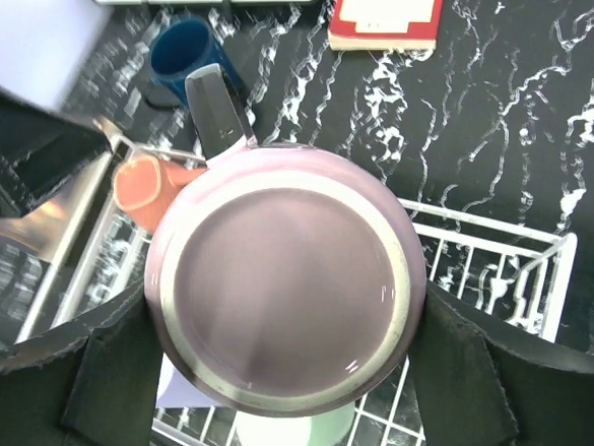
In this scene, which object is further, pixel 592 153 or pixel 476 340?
pixel 592 153

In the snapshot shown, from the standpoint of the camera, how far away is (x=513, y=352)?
2.90 inches

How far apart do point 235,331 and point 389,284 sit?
46 mm

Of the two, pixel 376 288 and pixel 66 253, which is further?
pixel 66 253

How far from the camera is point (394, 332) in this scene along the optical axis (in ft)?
0.37

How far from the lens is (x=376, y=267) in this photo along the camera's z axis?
0.366 ft

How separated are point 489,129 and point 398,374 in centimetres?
27.2

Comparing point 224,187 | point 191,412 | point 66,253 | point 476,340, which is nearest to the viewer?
point 476,340

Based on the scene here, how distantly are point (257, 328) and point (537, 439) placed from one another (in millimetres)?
72

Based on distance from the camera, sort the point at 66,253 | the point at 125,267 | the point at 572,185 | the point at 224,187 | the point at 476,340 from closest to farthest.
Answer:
1. the point at 476,340
2. the point at 224,187
3. the point at 572,185
4. the point at 125,267
5. the point at 66,253

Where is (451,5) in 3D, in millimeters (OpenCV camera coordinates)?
(186, -262, 482)

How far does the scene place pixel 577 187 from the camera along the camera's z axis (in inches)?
15.10

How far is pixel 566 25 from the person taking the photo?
433mm

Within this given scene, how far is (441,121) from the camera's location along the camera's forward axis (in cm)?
44.3

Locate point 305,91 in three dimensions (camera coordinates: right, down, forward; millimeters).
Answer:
(10, -166, 507)

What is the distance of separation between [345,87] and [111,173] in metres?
0.34

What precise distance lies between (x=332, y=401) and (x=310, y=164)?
2.75 inches

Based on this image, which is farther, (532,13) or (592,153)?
(532,13)

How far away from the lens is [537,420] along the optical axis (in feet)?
0.21

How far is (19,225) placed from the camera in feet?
1.82

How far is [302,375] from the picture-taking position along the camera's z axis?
4.60 inches

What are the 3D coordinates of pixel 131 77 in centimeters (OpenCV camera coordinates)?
(-25.4, -22.2, 60.6)

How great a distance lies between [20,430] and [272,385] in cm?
6.8
